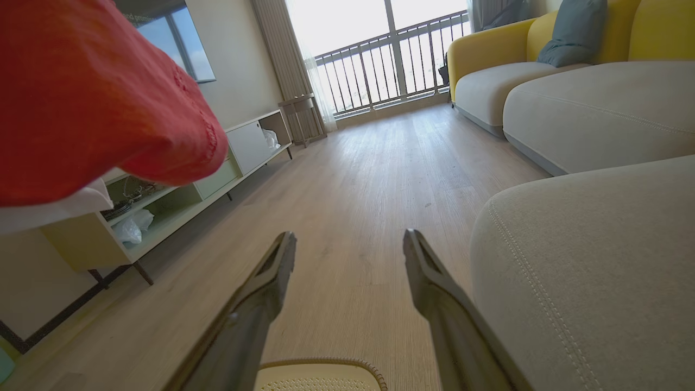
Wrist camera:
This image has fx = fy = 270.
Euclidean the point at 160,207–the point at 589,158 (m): 1.97
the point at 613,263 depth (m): 0.25
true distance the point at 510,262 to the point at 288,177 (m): 1.95
